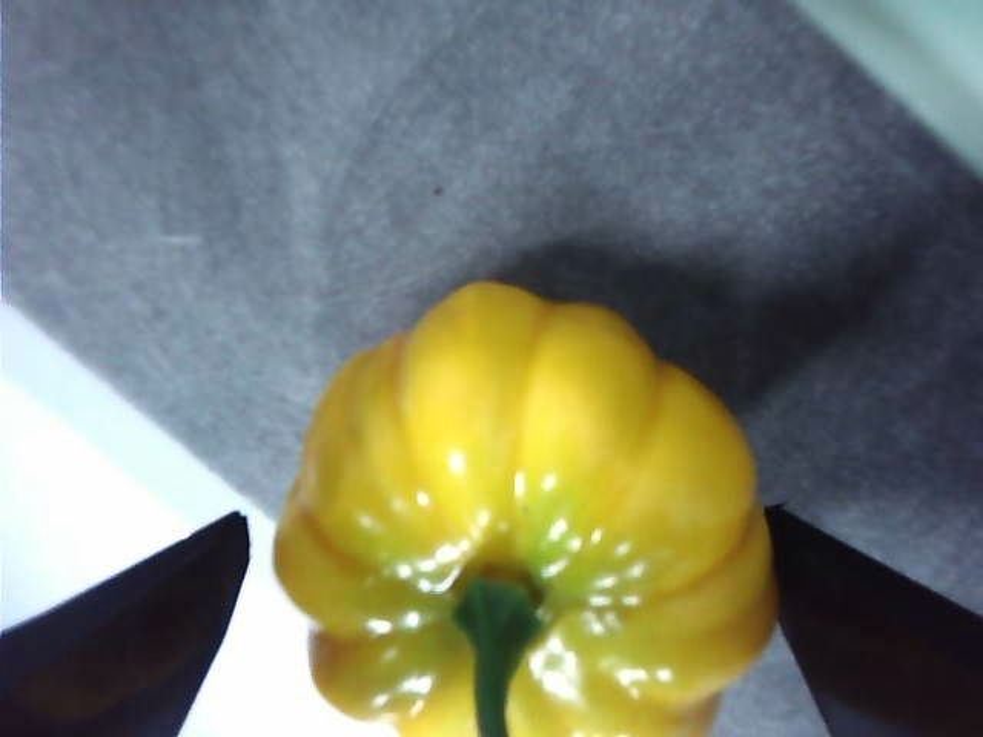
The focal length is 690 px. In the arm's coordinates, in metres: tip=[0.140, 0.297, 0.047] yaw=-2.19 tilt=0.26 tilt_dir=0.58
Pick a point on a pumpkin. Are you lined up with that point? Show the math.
Pumpkin: at (530, 508)
Spot straight below the gripper: (509, 532)
Offset right in the picture ≈ 0.008 m
Offset up in the picture ≈ 0.019 m
Picture right, in the arm's axes = (cos(yaw), sin(yaw)) = (cos(-2.19), sin(-2.19)) = (-0.580, -0.814)
Picture up, in the arm's axes = (-sin(yaw), cos(yaw)) = (0.814, -0.580)
Move = offset right * picture right + offset up * picture up = 0.008 * (-0.580, -0.814) + 0.019 * (0.814, -0.580) = (0.011, -0.018) m
New position = tip + move = (0.140, 0.297) + (0.011, -0.018) = (0.151, 0.279) m
Length of the move = sqrt(0.011^2 + (-0.018)^2) = 0.021 m
Lined up (within 0.02 m)? 0.021 >= 0.02, so no
